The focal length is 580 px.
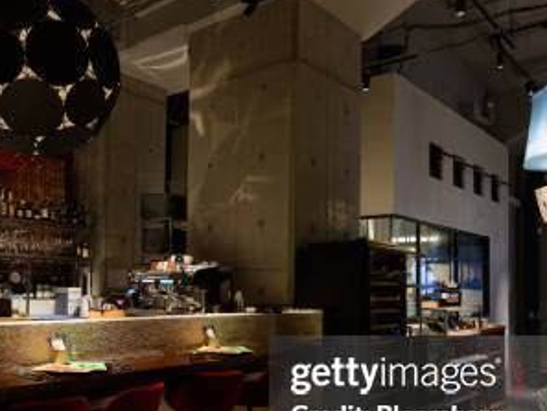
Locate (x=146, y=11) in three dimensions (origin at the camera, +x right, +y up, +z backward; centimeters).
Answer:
(-144, 215, -655)

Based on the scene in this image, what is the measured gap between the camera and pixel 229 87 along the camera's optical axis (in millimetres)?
5948

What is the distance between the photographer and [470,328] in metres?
8.67

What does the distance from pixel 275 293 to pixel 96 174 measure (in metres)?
3.28

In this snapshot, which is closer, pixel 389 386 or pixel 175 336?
pixel 175 336

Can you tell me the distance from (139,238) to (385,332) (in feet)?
11.9

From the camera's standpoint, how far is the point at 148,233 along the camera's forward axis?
7.52 metres

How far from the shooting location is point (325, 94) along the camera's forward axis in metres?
5.96

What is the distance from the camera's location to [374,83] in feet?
26.4

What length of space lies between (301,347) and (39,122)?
10.4 ft

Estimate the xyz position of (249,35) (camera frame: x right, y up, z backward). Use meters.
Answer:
(-0.27, 1.63, -5.88)

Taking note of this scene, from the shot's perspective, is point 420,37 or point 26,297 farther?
point 420,37

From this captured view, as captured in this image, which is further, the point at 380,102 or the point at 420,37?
the point at 420,37

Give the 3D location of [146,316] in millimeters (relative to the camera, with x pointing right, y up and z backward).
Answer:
(-935, -814, -4133)

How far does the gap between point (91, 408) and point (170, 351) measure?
2.72ft

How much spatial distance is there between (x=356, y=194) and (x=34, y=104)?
4.42m

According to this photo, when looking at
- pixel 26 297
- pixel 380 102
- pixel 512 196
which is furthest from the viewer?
pixel 512 196

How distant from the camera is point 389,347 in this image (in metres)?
5.27

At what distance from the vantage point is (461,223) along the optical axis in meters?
9.86

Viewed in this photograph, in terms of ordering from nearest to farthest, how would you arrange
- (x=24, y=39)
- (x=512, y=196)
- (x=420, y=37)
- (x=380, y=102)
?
(x=24, y=39)
(x=380, y=102)
(x=420, y=37)
(x=512, y=196)

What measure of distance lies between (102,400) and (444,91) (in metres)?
8.43

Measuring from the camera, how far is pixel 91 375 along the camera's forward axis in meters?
2.97

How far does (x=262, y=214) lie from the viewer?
5585 millimetres
